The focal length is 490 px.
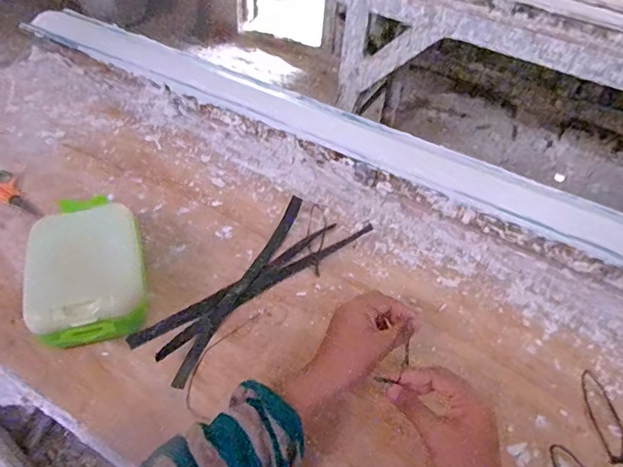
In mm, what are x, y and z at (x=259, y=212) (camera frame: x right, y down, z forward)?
(-73, -29, 676)

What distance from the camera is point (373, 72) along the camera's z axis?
1.58 meters

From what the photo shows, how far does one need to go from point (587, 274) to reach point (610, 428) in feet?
0.70

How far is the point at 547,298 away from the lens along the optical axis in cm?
61.5

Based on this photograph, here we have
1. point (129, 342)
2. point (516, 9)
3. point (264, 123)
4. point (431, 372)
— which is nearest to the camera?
point (431, 372)

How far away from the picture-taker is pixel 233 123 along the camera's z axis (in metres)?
0.81

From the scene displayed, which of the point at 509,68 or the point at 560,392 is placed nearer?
the point at 560,392

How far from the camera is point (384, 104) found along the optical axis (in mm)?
2303

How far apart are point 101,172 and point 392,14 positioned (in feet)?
3.57

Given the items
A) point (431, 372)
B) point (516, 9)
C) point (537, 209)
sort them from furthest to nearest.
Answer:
point (516, 9) > point (537, 209) > point (431, 372)

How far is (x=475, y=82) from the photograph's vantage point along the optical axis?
2461mm

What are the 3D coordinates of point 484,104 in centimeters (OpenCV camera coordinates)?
(85.7, -64.1, 244.8)

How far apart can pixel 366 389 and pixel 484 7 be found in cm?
123.2

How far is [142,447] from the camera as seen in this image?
1.467ft

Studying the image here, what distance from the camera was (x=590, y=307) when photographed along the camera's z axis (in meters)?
0.61

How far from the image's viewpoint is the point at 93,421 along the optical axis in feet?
1.52

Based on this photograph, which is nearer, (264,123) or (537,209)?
(537,209)

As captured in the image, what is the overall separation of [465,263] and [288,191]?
0.27 m

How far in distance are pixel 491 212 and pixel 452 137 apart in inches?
74.50

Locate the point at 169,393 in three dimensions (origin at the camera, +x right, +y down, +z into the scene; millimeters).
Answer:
(-141, 159, 477)

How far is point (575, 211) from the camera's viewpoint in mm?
659

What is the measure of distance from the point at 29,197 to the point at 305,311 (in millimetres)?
411

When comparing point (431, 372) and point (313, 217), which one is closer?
point (431, 372)
